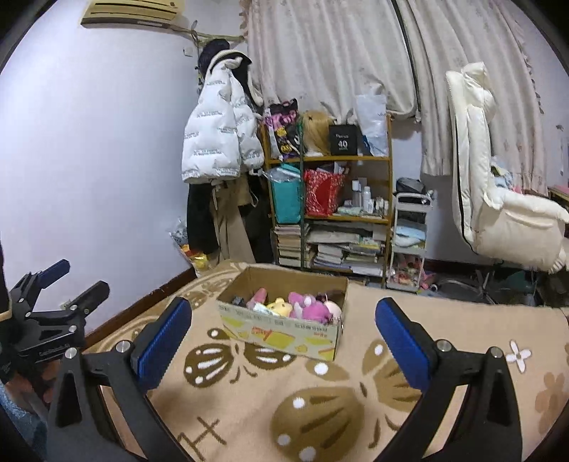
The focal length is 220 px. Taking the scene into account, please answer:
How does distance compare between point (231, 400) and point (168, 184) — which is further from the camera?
point (168, 184)

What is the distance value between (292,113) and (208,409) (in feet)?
4.206

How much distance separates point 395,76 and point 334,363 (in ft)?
4.451

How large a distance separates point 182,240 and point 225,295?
0.994 metres

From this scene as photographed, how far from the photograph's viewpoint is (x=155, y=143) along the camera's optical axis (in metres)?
1.156

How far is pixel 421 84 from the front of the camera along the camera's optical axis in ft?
2.624

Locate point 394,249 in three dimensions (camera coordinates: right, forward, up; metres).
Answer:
(0.589, 1.054, -0.073)

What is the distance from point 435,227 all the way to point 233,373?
1393 mm

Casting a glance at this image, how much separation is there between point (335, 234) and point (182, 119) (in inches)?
51.37

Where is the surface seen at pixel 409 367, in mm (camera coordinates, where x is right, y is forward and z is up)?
(52, 67, -54)

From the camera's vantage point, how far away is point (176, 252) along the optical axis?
1.409m

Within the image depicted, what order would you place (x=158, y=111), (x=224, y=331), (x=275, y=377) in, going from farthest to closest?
(x=158, y=111)
(x=224, y=331)
(x=275, y=377)

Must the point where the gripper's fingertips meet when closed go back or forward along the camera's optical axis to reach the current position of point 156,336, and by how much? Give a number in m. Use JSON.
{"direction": "back", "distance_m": 0.058}

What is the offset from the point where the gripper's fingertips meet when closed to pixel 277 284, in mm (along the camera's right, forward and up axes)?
(-16, 394, -82)

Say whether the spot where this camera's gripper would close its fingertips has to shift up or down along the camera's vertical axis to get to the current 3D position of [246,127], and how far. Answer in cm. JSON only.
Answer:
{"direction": "up", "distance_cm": 61.1}

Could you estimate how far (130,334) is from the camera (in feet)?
1.505

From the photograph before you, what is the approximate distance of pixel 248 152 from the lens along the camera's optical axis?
1.105m

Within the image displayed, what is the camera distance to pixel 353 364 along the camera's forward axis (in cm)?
36.0

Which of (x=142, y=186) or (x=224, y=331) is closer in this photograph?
(x=224, y=331)

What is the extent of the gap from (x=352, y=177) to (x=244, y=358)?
1164 mm

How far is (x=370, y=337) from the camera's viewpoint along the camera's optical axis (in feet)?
1.371

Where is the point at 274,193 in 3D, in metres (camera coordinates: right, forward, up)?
(-0.052, 1.231, 0.240)

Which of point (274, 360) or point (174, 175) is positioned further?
point (174, 175)

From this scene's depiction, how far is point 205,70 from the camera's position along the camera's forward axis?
1082mm

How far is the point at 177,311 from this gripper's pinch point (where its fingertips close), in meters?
0.064

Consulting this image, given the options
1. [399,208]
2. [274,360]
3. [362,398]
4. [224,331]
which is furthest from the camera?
[399,208]

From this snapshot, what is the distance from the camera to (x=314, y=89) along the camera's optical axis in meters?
1.129
